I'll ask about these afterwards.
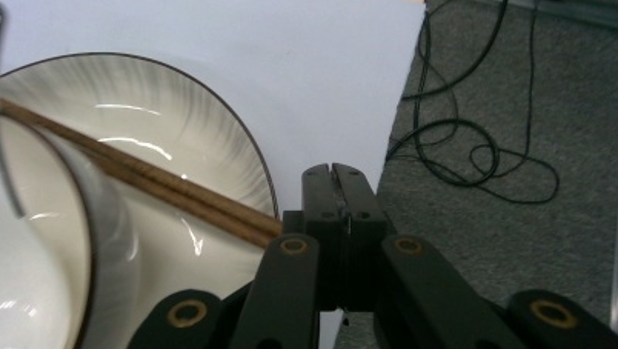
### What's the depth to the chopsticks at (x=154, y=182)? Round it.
15cm

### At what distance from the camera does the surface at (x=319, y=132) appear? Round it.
18cm

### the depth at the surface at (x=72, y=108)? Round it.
17cm

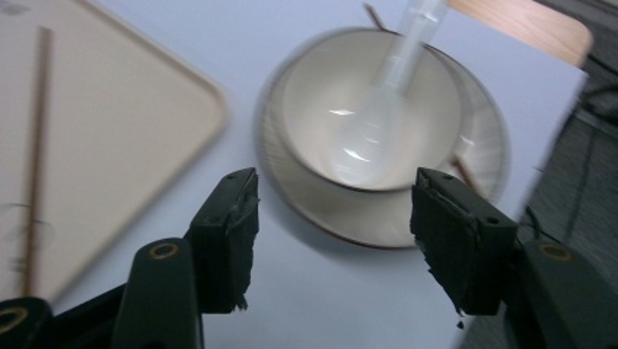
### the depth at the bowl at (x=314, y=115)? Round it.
21cm

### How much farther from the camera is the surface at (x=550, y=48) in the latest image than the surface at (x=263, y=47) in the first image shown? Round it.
14cm

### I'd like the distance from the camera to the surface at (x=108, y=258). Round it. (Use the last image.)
22cm

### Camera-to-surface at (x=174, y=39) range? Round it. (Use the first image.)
20cm

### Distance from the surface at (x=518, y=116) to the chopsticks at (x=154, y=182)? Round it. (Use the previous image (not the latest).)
97cm

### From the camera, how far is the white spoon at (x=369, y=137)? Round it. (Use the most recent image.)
22cm

